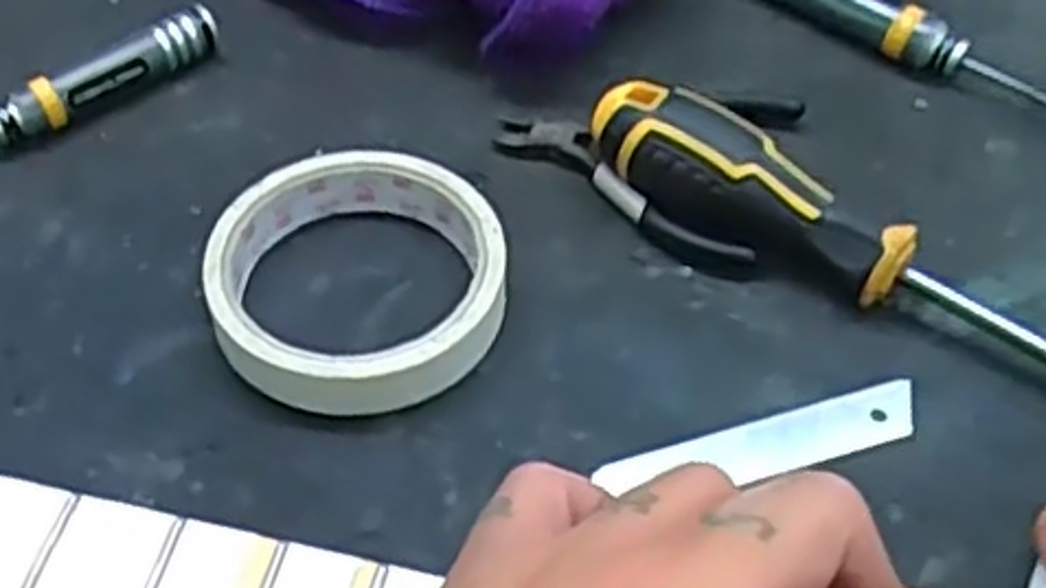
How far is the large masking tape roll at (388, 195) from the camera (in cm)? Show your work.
Edges: (201, 283), (506, 283)
True span ≈ 9.5 cm
Apparent span = 506 - 201 = 305 px
Focal length ≈ 1260 px
Depth = focal length × true span / apparent span = 1260 × 9.5 / 305 = 39.2 cm
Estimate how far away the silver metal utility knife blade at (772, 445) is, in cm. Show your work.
Edges: (609, 492), (913, 405)
True span ≈ 9.1 cm
Apparent span = √((913 - 609)² + (492 - 405)²) = 316 px
Depth = focal length × true span / apparent span = 1260 × 9.1 / 316 = 36.3 cm
